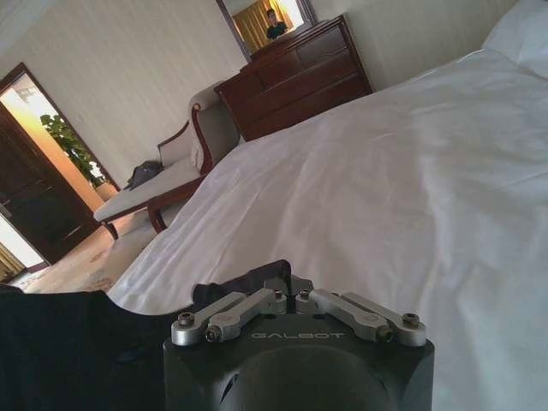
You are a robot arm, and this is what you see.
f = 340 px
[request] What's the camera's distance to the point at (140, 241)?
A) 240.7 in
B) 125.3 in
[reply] B
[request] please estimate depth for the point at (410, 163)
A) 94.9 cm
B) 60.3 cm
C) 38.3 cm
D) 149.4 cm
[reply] B
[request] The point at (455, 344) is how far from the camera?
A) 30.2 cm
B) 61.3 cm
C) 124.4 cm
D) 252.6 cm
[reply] A
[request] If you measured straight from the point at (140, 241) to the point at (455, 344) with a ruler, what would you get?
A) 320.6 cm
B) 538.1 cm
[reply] A
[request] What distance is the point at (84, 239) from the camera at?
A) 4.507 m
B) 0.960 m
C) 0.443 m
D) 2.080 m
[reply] A
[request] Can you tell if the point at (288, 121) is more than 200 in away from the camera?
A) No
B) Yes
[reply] A
